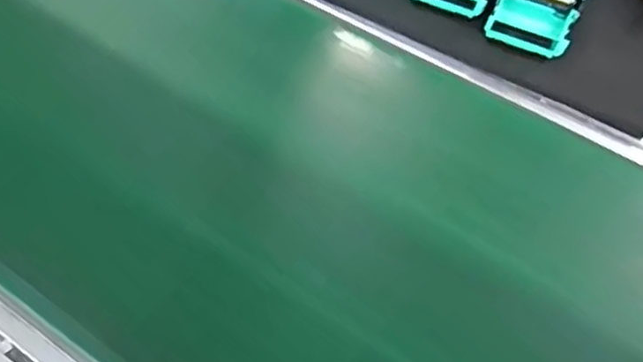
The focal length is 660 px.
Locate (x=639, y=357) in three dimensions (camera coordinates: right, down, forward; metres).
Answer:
(0.278, 0.158, 0.637)

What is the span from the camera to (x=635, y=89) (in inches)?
25.27

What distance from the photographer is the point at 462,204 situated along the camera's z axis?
76.0cm

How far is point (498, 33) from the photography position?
63.6 centimetres

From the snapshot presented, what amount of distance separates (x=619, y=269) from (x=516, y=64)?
0.221 metres

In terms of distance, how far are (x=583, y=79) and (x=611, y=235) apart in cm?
16.1

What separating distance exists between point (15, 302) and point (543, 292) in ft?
1.694

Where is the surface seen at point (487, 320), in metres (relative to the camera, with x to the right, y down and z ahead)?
(0.168, 0.146, 0.723)

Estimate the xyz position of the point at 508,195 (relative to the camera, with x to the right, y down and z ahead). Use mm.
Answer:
(194, 16, 742)

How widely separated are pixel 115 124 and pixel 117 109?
1.8cm

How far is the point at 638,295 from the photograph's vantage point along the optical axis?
661mm

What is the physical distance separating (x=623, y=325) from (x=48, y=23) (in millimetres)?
608

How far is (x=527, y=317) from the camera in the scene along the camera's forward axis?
706 mm

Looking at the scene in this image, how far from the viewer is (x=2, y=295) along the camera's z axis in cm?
41.2

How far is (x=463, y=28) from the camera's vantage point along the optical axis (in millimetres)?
652

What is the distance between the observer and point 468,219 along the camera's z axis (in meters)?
0.756

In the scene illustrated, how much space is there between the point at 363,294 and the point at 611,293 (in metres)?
0.249

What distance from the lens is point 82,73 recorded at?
2.145ft
